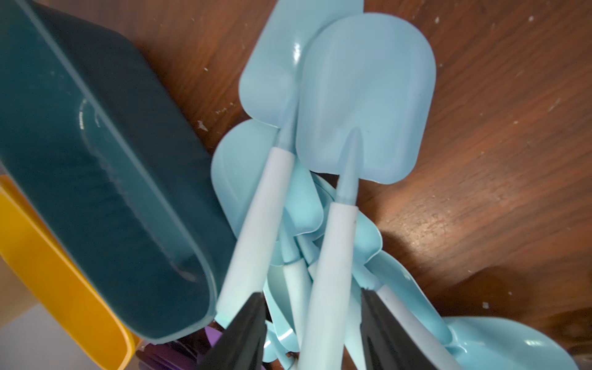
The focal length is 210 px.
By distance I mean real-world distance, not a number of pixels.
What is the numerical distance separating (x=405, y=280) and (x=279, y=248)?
0.292ft

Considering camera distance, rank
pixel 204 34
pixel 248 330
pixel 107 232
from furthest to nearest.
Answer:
pixel 107 232 → pixel 204 34 → pixel 248 330

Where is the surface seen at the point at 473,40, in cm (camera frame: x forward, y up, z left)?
(11.5, 7.5, -9.7)

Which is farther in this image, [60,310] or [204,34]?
[60,310]

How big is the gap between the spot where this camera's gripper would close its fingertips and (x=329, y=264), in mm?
28

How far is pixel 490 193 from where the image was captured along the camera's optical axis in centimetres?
12.8

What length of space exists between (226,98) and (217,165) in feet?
0.192

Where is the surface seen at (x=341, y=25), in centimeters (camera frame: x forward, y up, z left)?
(11.8, 8.5, -2.5)

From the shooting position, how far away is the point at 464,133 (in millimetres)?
126

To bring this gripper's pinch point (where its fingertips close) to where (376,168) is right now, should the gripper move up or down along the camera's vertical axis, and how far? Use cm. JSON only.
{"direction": "up", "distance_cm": 6.1}

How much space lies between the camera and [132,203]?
24.7cm

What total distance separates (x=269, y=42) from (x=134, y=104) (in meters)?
0.104

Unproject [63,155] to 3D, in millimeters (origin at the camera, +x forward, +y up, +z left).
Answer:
(223, 30, 254)

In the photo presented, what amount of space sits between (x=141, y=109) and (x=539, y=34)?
9.47 inches

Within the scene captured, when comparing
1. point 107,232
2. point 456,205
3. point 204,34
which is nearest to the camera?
point 456,205

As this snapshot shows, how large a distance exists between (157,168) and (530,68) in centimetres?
22.1

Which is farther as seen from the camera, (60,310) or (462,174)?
(60,310)

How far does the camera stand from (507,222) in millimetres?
128

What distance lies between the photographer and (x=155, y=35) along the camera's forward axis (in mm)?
188

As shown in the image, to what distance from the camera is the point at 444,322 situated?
13.9 cm

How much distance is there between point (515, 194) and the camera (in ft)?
0.406

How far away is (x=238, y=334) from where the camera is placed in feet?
0.223

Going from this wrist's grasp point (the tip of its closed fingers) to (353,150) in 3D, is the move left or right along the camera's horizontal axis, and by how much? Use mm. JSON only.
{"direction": "right", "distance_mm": 28}

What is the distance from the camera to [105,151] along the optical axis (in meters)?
0.239

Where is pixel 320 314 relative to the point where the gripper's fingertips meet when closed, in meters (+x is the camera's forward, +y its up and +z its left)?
(0.018, -0.014, -0.007)

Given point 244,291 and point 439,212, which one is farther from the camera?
point 439,212

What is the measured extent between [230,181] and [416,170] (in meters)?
0.132
